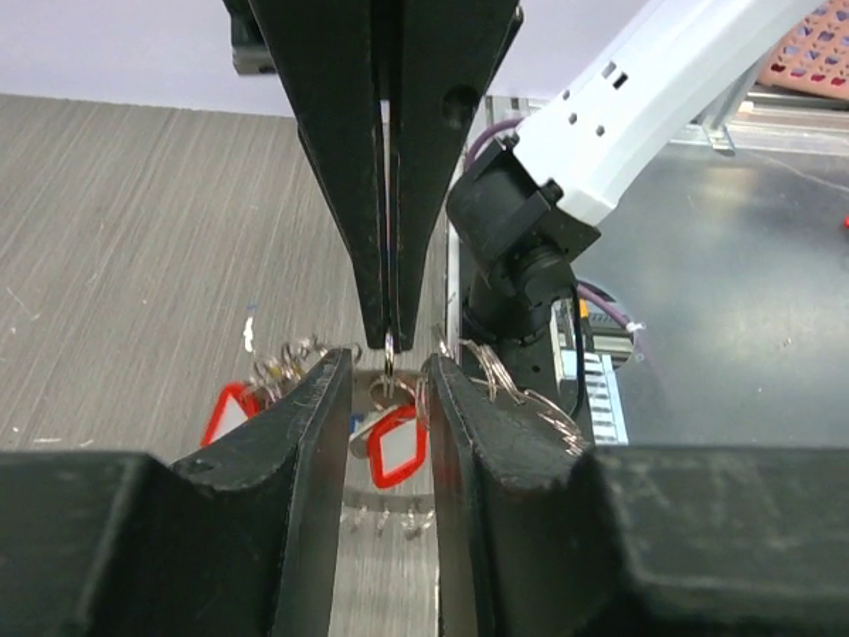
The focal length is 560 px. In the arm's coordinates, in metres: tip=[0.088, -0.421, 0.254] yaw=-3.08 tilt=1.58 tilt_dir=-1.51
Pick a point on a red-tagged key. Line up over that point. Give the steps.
Red-tagged key: pixel (396, 446)
Spot straight below the gripper: (385, 438)
Gap right in the image ≈ 0.004 m
Gap up in the image ≈ 0.001 m
Image right, in the arm's axes = (cos(yaw), sin(yaw)) = (cos(-3.08), sin(-3.08)) = (-0.998, -0.062)
Image up, in the arm's axes = (-sin(yaw), cos(yaw)) = (0.062, -0.998)
Move = gap right × image right + gap up × image up = 0.004 × (-0.998, -0.062) + 0.001 × (0.062, -0.998) = (-0.004, -0.001) m
New position = tip + move = (0.088, -0.421) + (-0.004, -0.001) = (0.084, -0.422) m
Distance to move = √((-0.004)² + (-0.001)²) = 0.004 m
Already lined up (within 0.02 m)? 0.004 < 0.02, so yes
